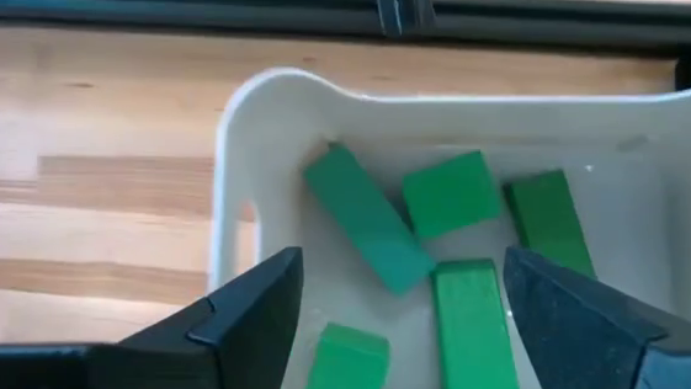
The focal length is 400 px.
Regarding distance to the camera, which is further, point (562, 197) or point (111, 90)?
point (111, 90)

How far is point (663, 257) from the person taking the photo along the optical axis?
18.1 centimetres

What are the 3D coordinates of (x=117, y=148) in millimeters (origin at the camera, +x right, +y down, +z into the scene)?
(-121, -25, 219)

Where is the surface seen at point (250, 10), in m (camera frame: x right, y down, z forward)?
(-0.049, -0.095, 0.209)

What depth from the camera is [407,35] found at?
0.676 ft

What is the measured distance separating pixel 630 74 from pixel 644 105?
0.074 meters

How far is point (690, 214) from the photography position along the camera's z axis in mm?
172

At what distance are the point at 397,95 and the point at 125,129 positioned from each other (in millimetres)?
146

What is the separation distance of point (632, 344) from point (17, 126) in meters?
0.284

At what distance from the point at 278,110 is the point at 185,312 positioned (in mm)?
88

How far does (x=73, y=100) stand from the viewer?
224 mm

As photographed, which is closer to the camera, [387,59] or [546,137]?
[546,137]

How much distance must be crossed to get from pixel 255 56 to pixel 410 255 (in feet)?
0.437

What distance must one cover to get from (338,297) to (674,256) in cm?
16.1

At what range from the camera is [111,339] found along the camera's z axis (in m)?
0.208

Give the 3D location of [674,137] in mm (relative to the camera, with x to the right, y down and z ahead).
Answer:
(138, -24, 158)

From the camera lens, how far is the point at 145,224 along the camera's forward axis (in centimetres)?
21.3

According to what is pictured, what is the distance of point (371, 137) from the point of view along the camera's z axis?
0.600 feet

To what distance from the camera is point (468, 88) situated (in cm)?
20.3

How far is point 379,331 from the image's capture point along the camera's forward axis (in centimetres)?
19.2

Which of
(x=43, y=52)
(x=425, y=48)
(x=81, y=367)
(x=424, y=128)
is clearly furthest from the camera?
(x=43, y=52)

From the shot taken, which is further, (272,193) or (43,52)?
(43,52)

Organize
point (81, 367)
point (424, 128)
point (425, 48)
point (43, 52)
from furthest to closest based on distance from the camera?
point (43, 52) → point (425, 48) → point (424, 128) → point (81, 367)
